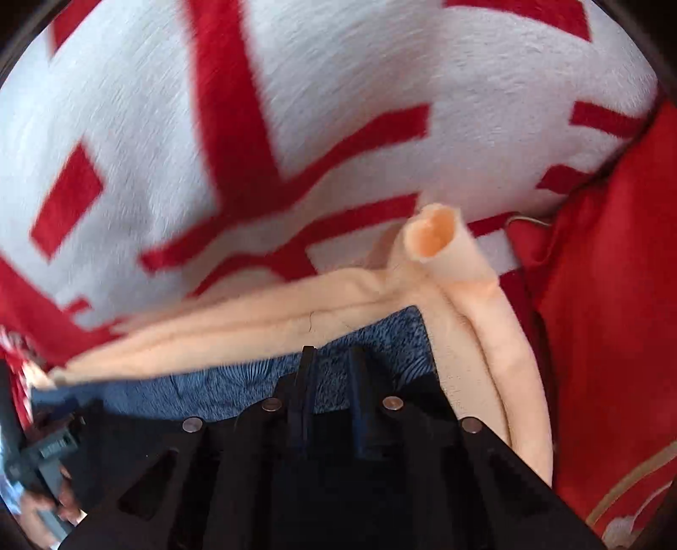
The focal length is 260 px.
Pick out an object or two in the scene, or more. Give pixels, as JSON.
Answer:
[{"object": "red-and-white blanket", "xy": [296, 127]}]

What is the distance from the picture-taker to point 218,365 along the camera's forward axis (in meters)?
0.13

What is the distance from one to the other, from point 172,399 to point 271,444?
118 mm

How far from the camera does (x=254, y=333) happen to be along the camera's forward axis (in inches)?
5.24

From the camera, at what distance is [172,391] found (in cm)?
13.9

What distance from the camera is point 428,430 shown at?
0.06 metres

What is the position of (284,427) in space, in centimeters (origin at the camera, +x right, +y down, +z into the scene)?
(-1.5, 4.3, 7.2)

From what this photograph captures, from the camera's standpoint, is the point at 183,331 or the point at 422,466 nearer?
the point at 422,466

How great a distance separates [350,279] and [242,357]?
0.07 metres

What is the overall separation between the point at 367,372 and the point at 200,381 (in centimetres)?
10.4

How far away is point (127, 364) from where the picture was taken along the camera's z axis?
150 mm

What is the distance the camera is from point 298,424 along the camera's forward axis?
69 mm

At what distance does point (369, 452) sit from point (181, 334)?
0.13 m

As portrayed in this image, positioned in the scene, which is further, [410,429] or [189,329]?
[189,329]

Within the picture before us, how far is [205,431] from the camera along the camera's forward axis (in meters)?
0.06

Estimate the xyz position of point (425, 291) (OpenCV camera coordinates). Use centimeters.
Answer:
(4.4, 0.1, 12.0)

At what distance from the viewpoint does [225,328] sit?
137 mm
